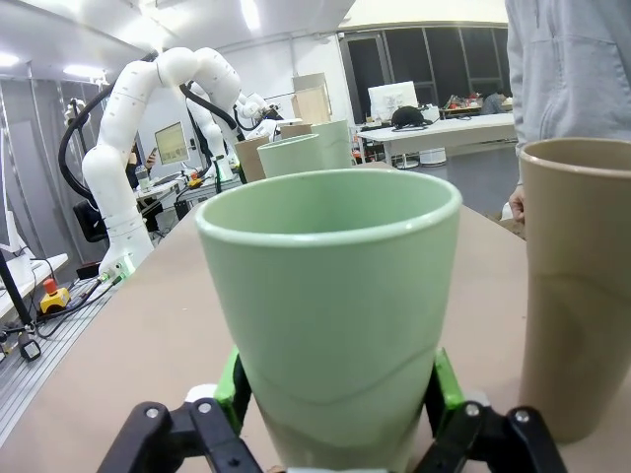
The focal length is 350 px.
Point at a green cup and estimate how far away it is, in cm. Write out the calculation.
Pixel: (294, 155)
Edge pixels: (261, 163), (320, 150)
Apparent size = sqrt((320 - 261)**2 + (163 - 150)**2) = 60 px
Actual size ~ 8.0 cm
Distance = focal length * actual size / apparent size = 350 * 8.0 / 60 = 46.7 cm
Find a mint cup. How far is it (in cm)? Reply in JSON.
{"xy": [331, 276], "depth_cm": 6.9}
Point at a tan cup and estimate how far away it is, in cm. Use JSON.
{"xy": [577, 179], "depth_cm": 10.1}
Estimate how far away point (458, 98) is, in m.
6.083
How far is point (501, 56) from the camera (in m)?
5.731
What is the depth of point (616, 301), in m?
0.108
